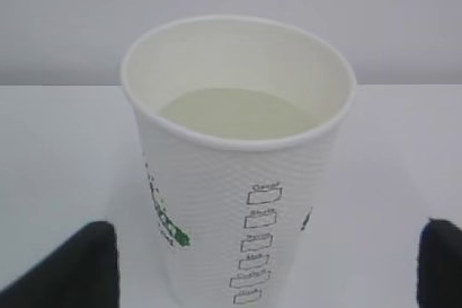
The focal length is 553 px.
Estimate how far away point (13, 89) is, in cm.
38.7
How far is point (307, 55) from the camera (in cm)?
22.9
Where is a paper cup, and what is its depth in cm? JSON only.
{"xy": [240, 191], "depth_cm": 17.7}
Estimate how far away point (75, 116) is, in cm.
36.5
